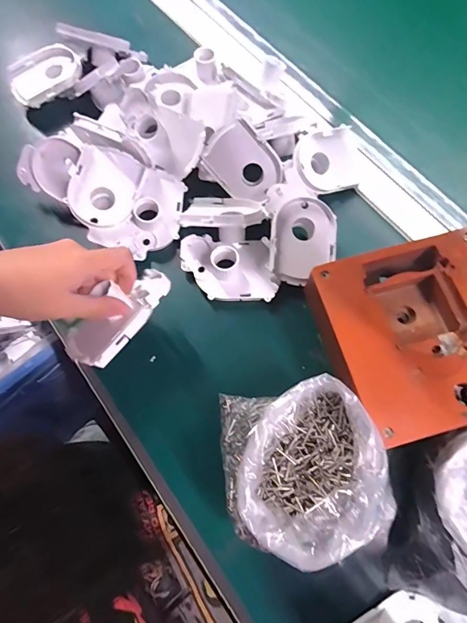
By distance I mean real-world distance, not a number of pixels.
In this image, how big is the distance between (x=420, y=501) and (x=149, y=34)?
0.676 metres

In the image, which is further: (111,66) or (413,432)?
(111,66)

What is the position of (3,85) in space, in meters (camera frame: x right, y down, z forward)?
(-0.290, -0.284, 0.481)

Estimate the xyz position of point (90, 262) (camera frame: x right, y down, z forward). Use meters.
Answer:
(-0.109, -0.038, 0.291)

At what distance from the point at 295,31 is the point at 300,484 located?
1617 millimetres

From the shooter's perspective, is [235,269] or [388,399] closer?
[388,399]

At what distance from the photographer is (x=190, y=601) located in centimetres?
30.7

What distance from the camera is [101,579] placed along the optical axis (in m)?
0.196

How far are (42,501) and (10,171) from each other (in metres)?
0.404

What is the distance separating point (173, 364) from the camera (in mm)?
373

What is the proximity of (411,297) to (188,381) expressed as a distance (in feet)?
0.726

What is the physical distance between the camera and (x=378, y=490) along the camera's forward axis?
10.12 inches

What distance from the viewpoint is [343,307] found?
311 mm

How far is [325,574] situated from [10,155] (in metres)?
0.550

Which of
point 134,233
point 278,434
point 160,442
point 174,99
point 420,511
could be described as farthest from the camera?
point 174,99

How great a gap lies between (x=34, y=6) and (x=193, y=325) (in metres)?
0.542

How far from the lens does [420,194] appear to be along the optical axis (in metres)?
0.427

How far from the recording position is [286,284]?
381 millimetres

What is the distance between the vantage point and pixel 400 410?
282 millimetres

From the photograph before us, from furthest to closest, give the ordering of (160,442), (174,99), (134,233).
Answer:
(174,99) > (134,233) > (160,442)

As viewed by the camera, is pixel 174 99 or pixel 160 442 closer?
pixel 160 442

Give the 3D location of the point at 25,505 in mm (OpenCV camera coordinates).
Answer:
(-99, 93, 182)

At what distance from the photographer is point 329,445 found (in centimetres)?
29.2
